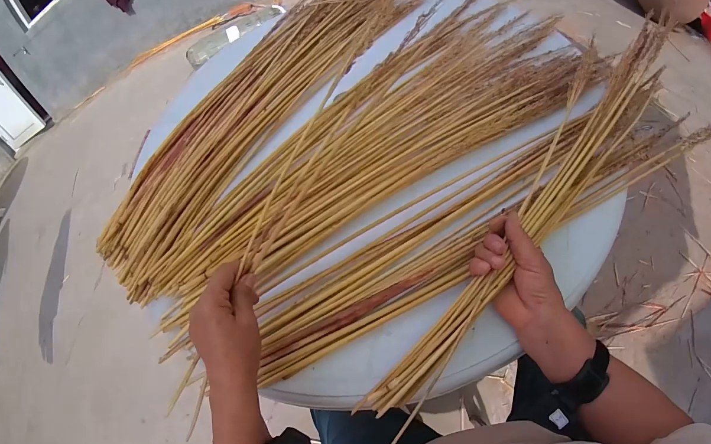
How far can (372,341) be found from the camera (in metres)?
0.389

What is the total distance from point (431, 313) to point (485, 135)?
246 mm

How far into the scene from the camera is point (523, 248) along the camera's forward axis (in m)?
0.330

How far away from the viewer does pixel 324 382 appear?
38.4cm

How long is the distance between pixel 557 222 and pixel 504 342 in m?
0.145

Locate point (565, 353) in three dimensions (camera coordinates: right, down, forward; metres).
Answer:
(0.201, 0.127, 0.292)

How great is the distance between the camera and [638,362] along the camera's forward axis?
32.75 inches

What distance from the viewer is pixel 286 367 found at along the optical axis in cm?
38.3

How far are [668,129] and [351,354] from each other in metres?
0.597

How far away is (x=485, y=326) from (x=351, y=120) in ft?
1.139

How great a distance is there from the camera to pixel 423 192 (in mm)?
445

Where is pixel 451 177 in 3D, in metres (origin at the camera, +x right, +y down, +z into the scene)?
(0.120, -0.057, 0.446)

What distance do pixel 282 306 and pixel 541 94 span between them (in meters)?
0.469

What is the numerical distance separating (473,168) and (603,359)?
0.921ft

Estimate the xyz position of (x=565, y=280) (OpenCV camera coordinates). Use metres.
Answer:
(0.237, 0.065, 0.359)

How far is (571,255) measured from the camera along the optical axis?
0.366 meters

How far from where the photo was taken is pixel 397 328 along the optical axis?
1.280 feet

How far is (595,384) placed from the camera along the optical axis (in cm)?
27.1
